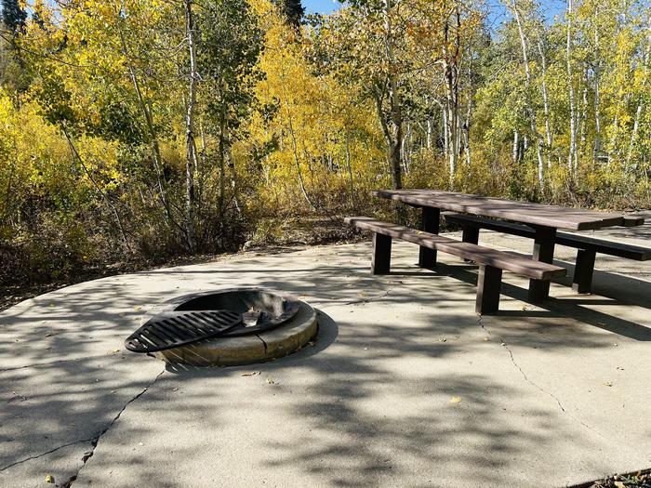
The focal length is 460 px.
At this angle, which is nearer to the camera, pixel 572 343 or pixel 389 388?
pixel 389 388

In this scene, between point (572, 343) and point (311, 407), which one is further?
point (572, 343)

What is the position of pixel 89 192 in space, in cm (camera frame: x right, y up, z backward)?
(-437, 95, -851)

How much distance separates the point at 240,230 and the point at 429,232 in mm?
4195

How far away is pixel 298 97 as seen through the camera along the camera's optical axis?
1259 centimetres

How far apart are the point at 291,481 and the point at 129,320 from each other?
255 centimetres

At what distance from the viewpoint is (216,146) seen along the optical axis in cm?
977

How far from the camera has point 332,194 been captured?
47.5ft

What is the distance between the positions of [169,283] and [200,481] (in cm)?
342

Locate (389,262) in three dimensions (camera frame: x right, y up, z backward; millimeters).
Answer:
(765, -223, -5508)

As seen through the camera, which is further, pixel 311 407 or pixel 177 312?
pixel 177 312

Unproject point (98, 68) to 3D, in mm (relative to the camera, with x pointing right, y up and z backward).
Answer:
(-3818, 2951, -7699)

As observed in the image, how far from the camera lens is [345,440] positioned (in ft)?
7.62

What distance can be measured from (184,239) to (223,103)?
2.50 m

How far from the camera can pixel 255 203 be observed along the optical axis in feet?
30.3

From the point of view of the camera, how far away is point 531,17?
1598cm

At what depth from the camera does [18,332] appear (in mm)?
3791

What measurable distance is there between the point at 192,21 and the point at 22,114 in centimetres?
564

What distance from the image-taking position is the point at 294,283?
5.18m

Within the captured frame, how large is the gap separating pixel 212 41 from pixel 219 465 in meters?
7.30

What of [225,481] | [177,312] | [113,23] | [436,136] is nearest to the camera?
[225,481]

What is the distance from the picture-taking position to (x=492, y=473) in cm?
208

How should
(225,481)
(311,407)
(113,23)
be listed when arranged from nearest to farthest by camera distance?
1. (225,481)
2. (311,407)
3. (113,23)
